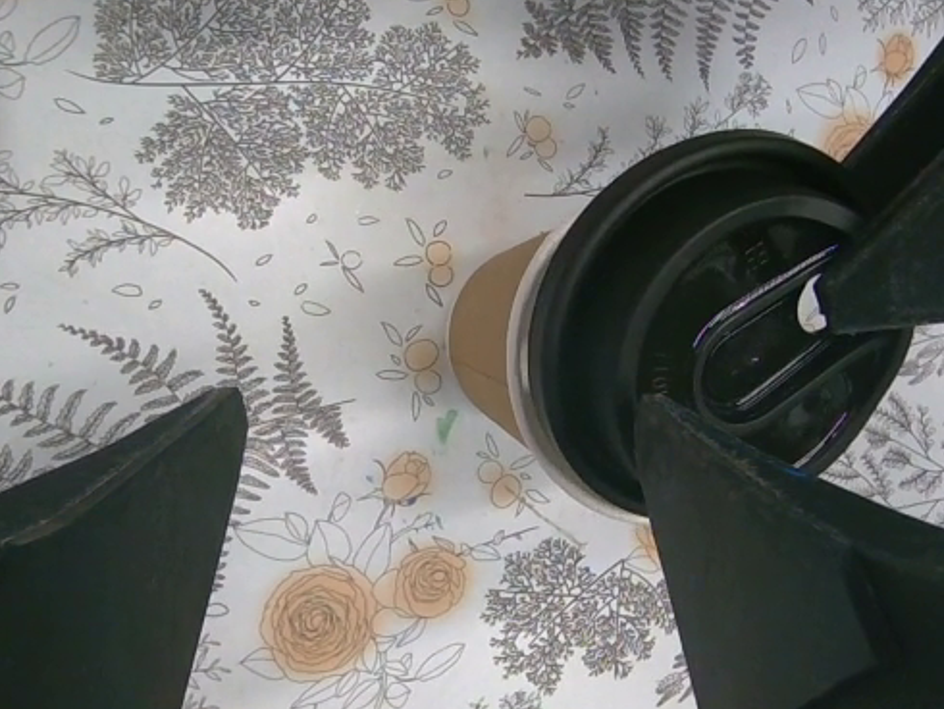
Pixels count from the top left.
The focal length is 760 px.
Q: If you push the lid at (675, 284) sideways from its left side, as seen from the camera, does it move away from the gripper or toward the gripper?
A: away from the gripper
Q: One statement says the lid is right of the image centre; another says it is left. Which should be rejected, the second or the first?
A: the second
